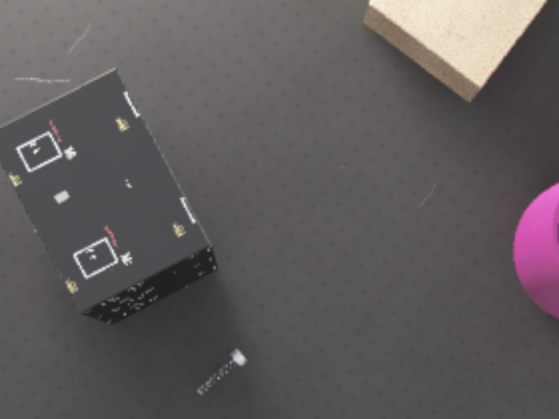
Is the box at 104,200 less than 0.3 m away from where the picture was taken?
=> no
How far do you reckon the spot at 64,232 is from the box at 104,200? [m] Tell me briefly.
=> The distance of the spot at 64,232 from the box at 104,200 is about 0.024 m.
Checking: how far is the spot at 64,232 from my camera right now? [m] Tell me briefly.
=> The range from the camera to the spot at 64,232 is 0.642 m.
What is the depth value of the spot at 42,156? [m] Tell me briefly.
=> In this image, the depth of the spot at 42,156 is roughly 0.646 m.
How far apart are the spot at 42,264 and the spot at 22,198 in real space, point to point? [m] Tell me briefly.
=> Going straight from the spot at 42,264 to the spot at 22,198 covers 0.156 m.
